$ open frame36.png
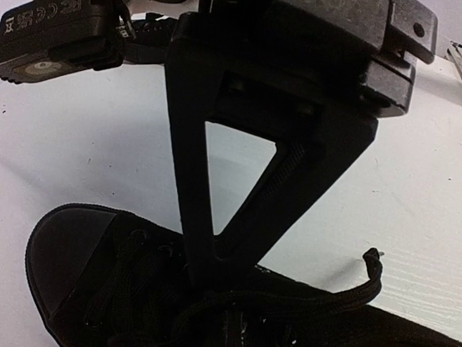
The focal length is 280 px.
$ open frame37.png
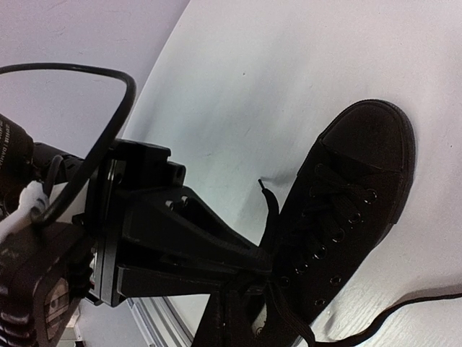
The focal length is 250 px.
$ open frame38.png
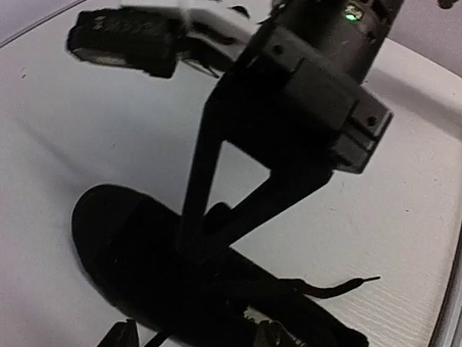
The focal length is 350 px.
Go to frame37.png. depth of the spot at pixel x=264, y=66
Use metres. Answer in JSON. {"estimate_m": 0.292}
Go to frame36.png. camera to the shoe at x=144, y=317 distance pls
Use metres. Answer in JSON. {"estimate_m": 0.103}
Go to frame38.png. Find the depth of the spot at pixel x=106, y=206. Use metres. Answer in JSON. {"estimate_m": 0.267}
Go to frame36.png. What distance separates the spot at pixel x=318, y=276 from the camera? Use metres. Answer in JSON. {"estimate_m": 0.159}
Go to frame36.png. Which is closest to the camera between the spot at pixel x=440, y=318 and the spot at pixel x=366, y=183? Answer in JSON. {"estimate": "spot at pixel x=440, y=318"}
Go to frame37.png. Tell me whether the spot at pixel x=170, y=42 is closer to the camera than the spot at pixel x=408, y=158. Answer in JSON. {"estimate": false}
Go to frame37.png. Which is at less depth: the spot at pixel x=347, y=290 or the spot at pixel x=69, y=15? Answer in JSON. {"estimate": "spot at pixel x=347, y=290"}
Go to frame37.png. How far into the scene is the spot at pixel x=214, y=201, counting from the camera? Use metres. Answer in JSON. {"estimate_m": 0.305}
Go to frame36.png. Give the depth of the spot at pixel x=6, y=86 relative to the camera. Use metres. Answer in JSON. {"estimate_m": 0.346}
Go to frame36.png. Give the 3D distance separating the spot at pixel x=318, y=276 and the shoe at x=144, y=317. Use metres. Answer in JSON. {"estimate_m": 0.105}
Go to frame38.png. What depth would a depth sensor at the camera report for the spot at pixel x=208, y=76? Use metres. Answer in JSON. {"estimate_m": 0.444}
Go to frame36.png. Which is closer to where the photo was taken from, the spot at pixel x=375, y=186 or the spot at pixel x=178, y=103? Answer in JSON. {"estimate": "spot at pixel x=178, y=103"}
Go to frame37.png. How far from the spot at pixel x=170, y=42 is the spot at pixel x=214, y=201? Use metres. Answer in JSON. {"estimate_m": 0.427}
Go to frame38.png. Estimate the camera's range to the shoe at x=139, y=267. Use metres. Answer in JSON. {"estimate_m": 0.240}
